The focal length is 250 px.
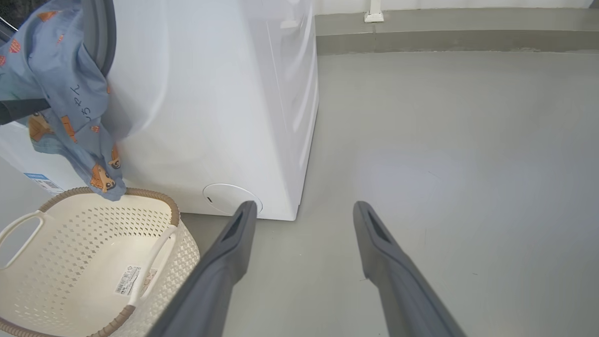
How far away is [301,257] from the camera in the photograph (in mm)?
422

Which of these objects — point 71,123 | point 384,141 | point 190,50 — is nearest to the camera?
point 190,50

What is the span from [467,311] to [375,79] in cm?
68.6

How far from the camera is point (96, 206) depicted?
44.0cm

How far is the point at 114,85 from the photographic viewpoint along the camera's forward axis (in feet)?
1.00

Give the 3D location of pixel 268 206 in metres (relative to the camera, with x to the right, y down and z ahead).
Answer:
(-0.055, 0.066, 0.428)

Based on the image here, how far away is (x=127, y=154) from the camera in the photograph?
0.38m

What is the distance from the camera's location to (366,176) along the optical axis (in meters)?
0.53

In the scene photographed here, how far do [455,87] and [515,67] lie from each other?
25.4cm

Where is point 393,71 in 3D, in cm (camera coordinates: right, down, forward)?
(32.0, -33.3, 84.2)

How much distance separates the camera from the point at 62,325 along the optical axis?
1.224 ft

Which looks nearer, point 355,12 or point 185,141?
point 185,141

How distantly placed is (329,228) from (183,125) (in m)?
0.30

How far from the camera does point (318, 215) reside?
0.48 meters

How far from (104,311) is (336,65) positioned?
0.94 meters

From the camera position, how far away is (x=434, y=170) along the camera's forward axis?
0.52 metres

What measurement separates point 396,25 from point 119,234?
1072 millimetres

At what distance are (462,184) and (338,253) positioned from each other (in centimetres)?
29.2

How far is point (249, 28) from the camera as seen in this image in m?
0.22

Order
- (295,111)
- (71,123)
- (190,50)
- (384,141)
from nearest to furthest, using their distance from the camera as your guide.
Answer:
(190,50)
(71,123)
(295,111)
(384,141)

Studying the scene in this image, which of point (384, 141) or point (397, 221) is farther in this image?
point (384, 141)

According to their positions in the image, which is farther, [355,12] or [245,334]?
[355,12]

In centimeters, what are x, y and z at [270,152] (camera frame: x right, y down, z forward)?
(-3.9, -2.1, 32.6)
